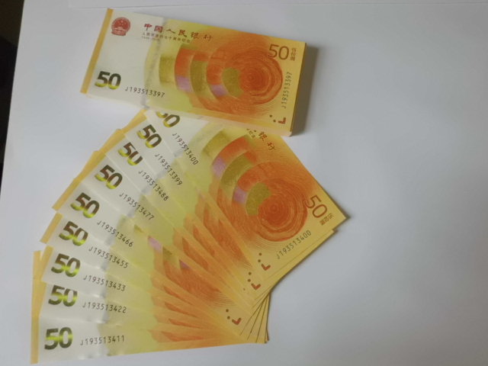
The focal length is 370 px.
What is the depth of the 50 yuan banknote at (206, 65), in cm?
26.8
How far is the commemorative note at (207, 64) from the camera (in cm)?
26.8
